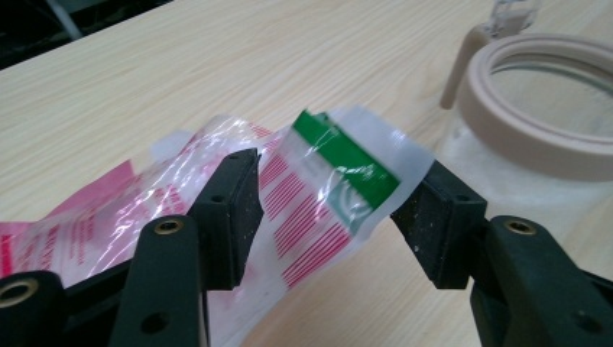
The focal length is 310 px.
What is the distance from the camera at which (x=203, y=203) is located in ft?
0.245

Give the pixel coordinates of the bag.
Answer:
(311, 195)

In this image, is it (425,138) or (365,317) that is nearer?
(365,317)

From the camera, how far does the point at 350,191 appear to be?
9.1 cm

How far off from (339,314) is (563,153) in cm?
12.5

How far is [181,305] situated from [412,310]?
14.8cm

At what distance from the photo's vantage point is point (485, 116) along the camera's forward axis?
0.128m

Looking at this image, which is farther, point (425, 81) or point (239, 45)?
point (239, 45)

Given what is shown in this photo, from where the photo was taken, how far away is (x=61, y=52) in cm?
35.8

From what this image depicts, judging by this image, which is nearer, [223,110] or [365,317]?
[365,317]

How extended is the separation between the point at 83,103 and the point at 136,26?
14.3cm

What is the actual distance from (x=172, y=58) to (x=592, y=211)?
0.380 m

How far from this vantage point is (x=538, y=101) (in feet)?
0.524

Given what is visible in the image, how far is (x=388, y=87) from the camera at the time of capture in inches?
11.00

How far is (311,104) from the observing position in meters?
0.272

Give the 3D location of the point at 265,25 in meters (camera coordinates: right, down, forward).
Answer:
(-0.048, -0.172, 0.363)

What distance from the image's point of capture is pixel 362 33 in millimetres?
337

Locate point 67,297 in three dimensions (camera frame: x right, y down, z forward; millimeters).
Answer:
(-47, 24, 61)
